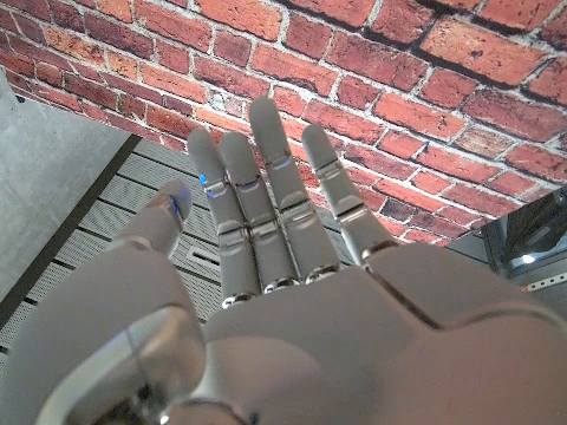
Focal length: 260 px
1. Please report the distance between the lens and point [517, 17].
50.4 centimeters
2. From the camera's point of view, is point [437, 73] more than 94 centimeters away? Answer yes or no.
no
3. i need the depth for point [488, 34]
53.1 centimeters
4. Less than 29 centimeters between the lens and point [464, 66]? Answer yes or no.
no
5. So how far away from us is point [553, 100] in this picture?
59.3 centimeters
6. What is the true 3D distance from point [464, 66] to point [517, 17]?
8.4 centimeters
